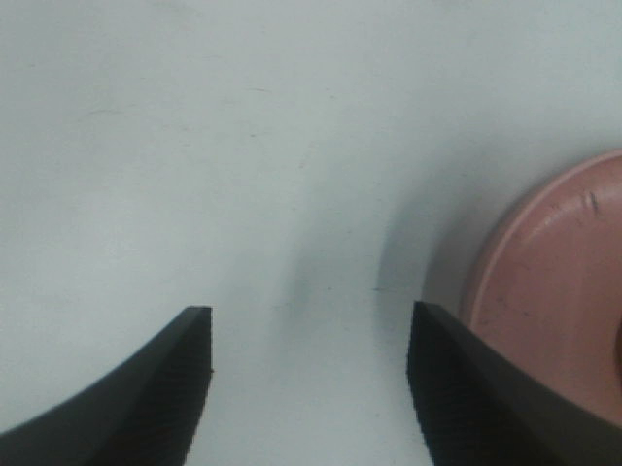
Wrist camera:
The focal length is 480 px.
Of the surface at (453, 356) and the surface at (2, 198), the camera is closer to the surface at (453, 356).
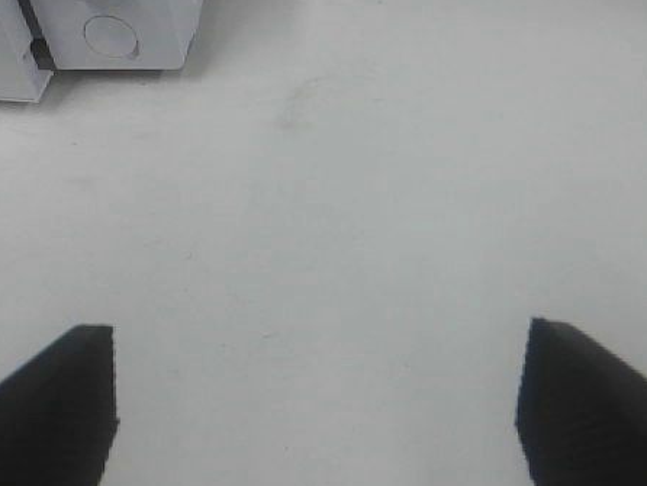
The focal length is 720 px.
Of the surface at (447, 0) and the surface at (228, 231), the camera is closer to the surface at (228, 231).
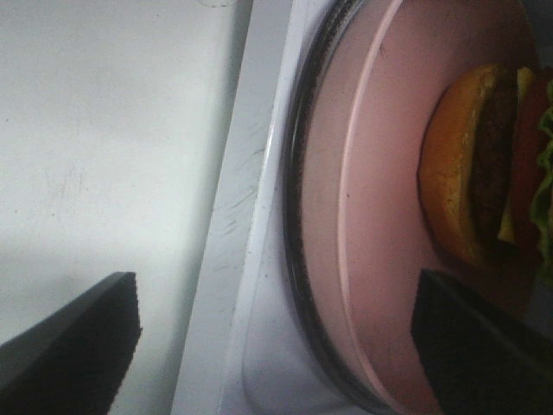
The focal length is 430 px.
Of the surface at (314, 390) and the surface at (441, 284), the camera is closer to the surface at (441, 284).
